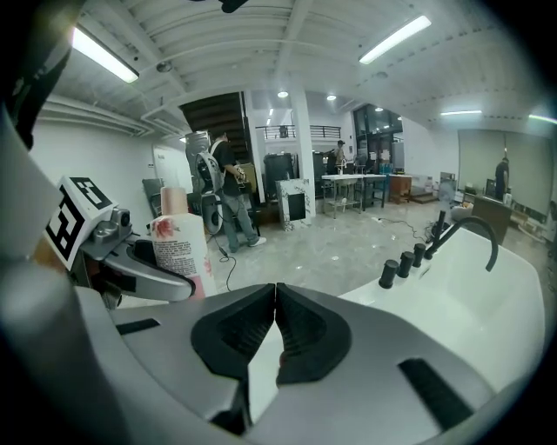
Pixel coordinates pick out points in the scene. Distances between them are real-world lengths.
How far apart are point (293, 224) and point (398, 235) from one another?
1.615m

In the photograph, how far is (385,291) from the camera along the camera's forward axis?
307mm

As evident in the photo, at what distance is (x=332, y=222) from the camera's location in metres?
2.260

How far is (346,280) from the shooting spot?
1.045m

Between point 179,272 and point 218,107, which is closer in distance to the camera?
point 179,272

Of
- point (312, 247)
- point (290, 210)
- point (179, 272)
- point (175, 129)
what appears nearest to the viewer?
point (179, 272)

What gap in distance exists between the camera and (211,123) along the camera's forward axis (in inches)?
96.14

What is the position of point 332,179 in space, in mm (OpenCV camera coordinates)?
(963, -737, 2215)

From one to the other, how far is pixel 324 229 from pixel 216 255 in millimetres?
1668

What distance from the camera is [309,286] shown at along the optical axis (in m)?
1.058

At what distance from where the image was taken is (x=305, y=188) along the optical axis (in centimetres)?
196.9

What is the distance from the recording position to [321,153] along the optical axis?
2556 mm

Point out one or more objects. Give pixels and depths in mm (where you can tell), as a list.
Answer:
- tub (486, 295)
- bottle (179, 248): 120 mm

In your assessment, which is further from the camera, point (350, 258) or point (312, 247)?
point (312, 247)

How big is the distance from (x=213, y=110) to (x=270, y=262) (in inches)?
127.24

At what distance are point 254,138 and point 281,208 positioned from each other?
1.492m

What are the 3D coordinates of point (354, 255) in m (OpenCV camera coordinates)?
(0.862, 0.396, 1.342)

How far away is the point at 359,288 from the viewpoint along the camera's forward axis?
13.86 inches
